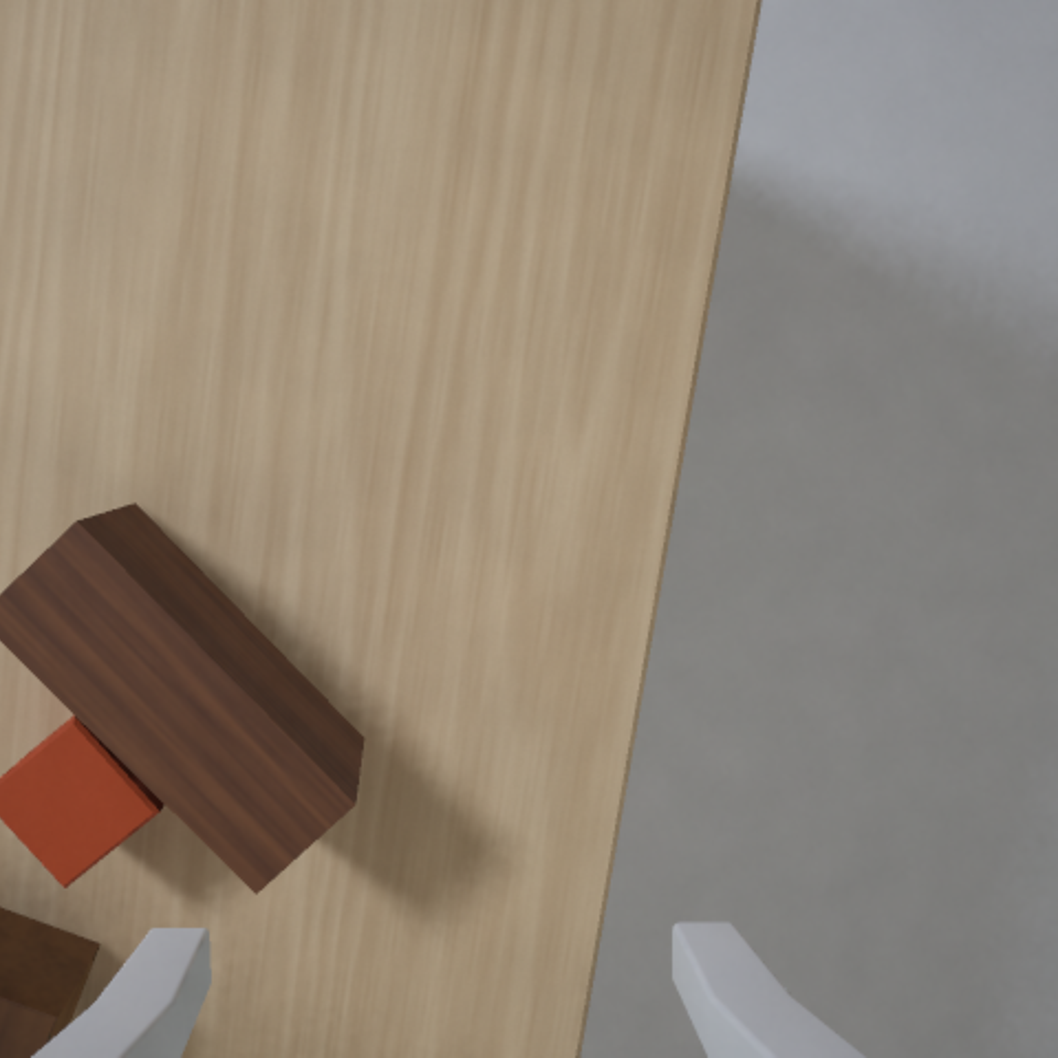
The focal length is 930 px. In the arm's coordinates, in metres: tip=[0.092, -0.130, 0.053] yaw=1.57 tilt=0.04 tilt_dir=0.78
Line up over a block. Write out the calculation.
Block: at (184, 691)
Where the gripper would land: (426, 730)
Error right in the picture: about -0.055 m
Error up in the picture: about 0.026 m
Picture right, in the arm's axes = (cos(yaw), sin(yaw)) = (cos(1.57), sin(1.57)) = (0.001, 1.000)
Picture up, in the arm's axes = (-sin(yaw), cos(yaw)) = (-1.000, 0.001)
Move = error right * picture right + error up * picture up = -0.055 * (0.001, 1.000) + 0.026 * (-1.000, 0.001) = (-0.026, -0.055) m
Target = tip + move = (0.092, -0.130) + (-0.026, -0.055) = (0.066, -0.185) m
Distance to move = sqrt((-0.026)^2 + (-0.055)^2) = 0.061 m
Lined up already (within 0.02 m)? 0.061 >= 0.02, so no
